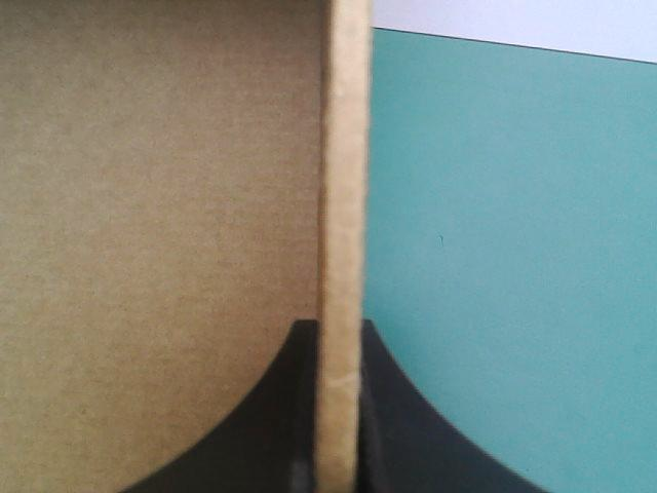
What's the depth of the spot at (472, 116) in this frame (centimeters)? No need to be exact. 48 cm
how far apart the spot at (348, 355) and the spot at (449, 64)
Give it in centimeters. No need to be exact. 48 cm
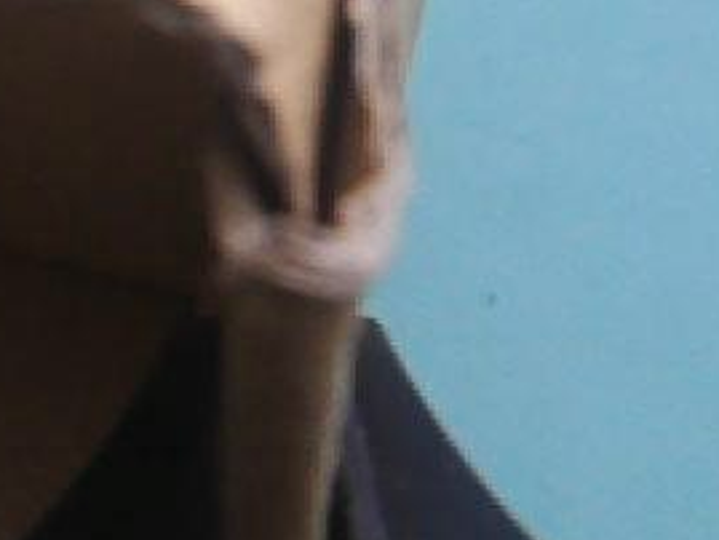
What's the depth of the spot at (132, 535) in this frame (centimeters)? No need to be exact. 8 cm
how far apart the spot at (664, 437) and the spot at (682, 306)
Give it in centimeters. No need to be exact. 3 cm
